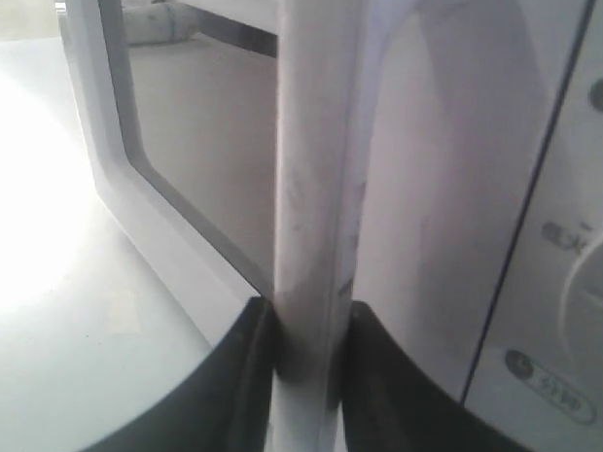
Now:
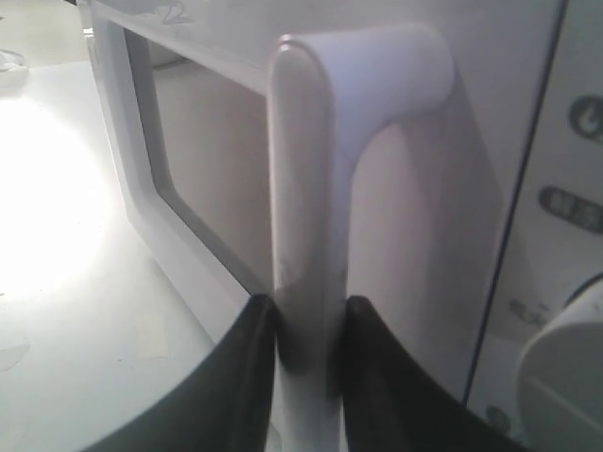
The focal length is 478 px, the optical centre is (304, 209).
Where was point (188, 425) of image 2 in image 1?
on the gripper
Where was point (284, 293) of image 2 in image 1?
moved
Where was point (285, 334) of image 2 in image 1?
on the gripper
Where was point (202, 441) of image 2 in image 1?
on the gripper
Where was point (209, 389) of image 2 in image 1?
on the gripper
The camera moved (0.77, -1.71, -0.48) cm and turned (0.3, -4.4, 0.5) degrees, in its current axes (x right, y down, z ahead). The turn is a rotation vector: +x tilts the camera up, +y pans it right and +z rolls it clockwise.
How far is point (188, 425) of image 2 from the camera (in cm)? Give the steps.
Same point in image 1: it moves with the camera, so can't triangulate
Depth by eye ≈ 6.5 cm
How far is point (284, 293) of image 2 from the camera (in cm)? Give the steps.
Same point in image 1: it moved, so can't triangulate
Depth by eye ≈ 10.8 cm
